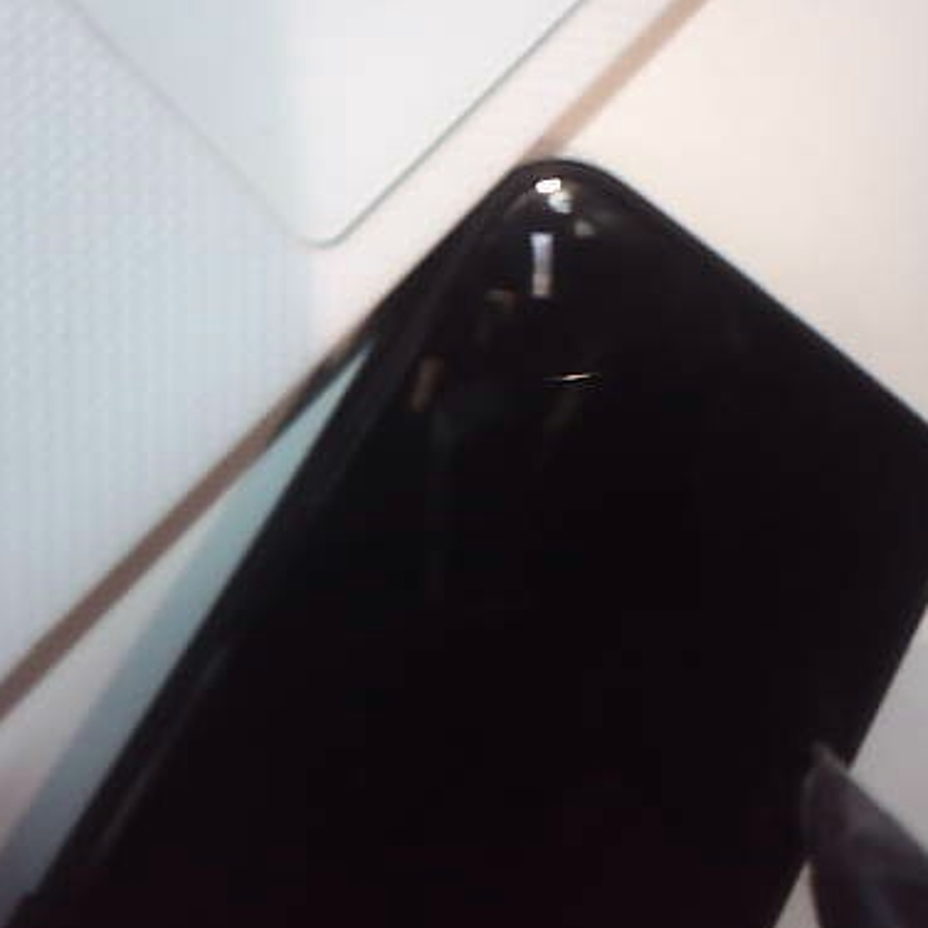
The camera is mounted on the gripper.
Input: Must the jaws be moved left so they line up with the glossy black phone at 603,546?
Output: No
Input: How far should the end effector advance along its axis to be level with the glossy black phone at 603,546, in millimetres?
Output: 43 millimeters
